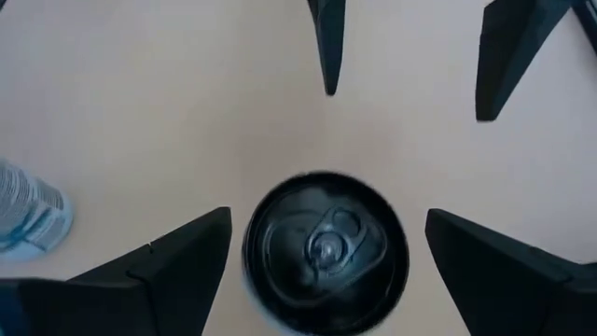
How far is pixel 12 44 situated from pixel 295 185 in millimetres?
384

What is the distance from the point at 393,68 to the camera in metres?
0.357

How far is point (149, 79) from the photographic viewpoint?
1.021 feet

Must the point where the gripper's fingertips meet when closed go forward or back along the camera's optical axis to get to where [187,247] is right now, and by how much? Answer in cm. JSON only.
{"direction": "back", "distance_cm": 3.6}

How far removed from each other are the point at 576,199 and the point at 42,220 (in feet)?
1.561

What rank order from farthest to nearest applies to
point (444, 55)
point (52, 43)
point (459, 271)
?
point (444, 55) → point (52, 43) → point (459, 271)

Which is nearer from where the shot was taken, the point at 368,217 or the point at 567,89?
the point at 368,217

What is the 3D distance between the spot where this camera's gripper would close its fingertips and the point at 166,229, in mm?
189

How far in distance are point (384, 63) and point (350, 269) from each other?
31.5cm

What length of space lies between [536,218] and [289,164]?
0.823ft

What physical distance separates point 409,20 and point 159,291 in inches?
17.21

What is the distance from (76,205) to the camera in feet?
0.810

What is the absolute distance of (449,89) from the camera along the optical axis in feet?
1.161

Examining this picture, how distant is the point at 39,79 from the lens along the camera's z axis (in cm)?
29.6

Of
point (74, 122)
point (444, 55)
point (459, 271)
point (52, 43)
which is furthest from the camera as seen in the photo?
point (444, 55)

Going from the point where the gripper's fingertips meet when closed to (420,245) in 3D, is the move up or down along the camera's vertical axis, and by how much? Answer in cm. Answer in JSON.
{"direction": "down", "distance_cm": 5.0}

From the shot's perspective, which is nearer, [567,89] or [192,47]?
[192,47]

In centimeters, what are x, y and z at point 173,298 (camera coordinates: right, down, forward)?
(-3.0, 2.9, 6.9)

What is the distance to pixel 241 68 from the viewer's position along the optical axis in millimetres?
331

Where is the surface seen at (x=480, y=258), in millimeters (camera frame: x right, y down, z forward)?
(46, 23, 79)

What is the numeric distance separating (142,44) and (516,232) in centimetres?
43.4

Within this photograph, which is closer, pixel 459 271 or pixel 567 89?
pixel 459 271

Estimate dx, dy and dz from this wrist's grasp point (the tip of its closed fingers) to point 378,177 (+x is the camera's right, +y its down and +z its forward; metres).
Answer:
(0.062, -0.010, 0.185)

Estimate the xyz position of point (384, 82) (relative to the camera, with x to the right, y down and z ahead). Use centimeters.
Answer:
(9.3, -9.9, 34.6)

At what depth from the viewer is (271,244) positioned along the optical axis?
0.326ft

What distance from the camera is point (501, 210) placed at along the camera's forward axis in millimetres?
296

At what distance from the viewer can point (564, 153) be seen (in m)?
0.336
